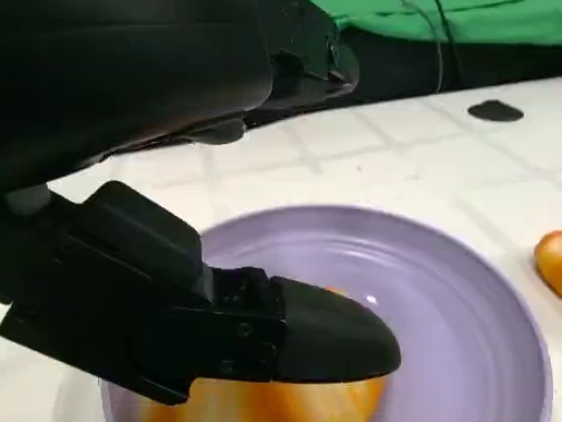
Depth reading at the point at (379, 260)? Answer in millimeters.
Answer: 265
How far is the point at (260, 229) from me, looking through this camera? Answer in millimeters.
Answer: 281
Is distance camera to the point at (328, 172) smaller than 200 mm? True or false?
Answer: False
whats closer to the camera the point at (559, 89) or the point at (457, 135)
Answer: point at (457, 135)
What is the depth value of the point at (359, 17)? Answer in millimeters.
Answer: 489
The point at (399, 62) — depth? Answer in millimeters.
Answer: 512
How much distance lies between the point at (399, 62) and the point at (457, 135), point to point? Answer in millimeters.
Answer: 135
